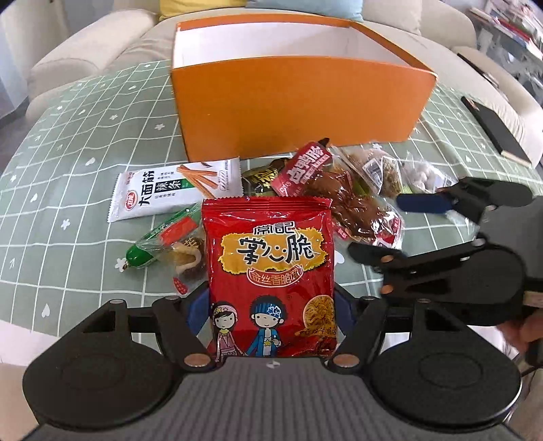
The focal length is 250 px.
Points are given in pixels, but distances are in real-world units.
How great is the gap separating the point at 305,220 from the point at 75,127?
1.325ft

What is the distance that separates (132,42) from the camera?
0.57 m

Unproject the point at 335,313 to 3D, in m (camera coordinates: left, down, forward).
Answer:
(-0.033, 0.046, 0.125)

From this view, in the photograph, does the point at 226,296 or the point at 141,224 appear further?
the point at 141,224

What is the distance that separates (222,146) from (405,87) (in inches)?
8.26

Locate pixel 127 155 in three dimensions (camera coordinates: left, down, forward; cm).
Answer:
(17.4, -8.6, 26.1)

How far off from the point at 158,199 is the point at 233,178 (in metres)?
0.07

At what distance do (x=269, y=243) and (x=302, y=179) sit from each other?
92mm

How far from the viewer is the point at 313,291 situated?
5.27 inches

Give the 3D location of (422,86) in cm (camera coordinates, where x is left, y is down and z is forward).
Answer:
(-17.2, -16.1, 22.2)

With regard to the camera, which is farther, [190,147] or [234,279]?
[190,147]

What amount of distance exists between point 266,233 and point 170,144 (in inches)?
7.86

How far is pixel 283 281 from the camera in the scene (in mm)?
135

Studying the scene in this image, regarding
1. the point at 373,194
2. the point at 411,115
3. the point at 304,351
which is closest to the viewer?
the point at 304,351

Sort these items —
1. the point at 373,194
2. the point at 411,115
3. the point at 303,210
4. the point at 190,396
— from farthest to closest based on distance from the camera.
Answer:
the point at 411,115 > the point at 373,194 > the point at 303,210 > the point at 190,396

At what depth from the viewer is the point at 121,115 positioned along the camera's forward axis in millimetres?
306

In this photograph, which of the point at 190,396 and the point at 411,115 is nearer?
the point at 190,396

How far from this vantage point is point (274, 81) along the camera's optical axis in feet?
0.62

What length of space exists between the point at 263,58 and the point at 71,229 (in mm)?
249

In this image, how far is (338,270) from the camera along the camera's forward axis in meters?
0.20

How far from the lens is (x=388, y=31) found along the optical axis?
65.7cm

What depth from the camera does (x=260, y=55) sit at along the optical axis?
340 millimetres

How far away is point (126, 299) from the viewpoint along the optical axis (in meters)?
0.18
